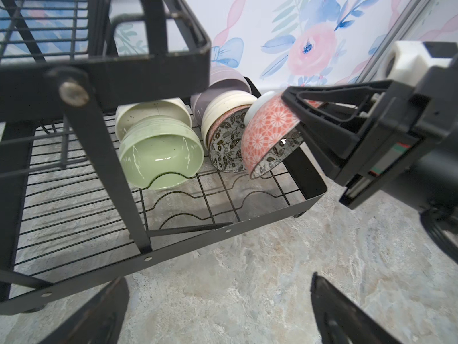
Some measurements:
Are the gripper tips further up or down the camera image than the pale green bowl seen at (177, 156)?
down

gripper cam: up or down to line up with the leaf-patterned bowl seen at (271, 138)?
up

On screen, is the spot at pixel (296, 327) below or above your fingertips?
below

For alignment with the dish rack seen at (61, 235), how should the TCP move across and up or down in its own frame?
left: 21.9 cm and down: 10.0 cm

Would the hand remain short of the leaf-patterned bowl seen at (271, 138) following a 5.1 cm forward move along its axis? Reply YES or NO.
YES

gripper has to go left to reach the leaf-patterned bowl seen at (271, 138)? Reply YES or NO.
NO

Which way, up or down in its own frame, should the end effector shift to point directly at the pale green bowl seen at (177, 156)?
down

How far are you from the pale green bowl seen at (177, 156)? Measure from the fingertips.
~23.2 cm

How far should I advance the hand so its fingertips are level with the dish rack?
~13.8 cm

